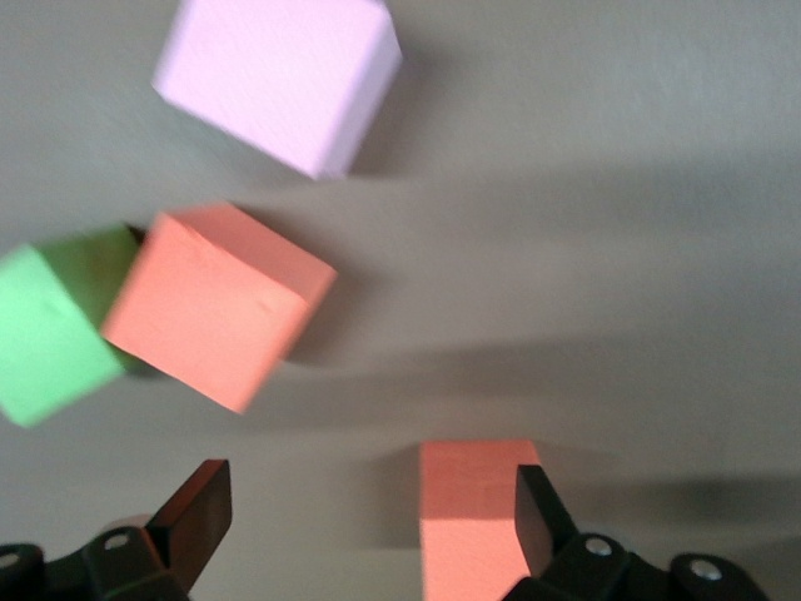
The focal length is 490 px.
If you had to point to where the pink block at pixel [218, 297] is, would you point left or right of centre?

Left.

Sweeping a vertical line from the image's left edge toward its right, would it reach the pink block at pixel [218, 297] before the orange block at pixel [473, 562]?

Yes.

